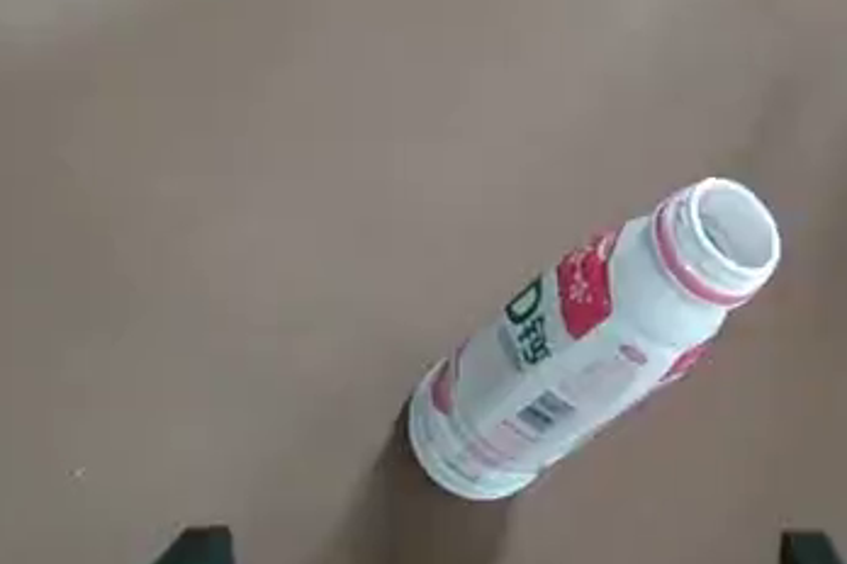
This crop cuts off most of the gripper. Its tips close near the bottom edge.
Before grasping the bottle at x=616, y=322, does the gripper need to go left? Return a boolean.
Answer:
False
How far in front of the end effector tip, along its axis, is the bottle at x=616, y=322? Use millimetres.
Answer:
About 153 millimetres.
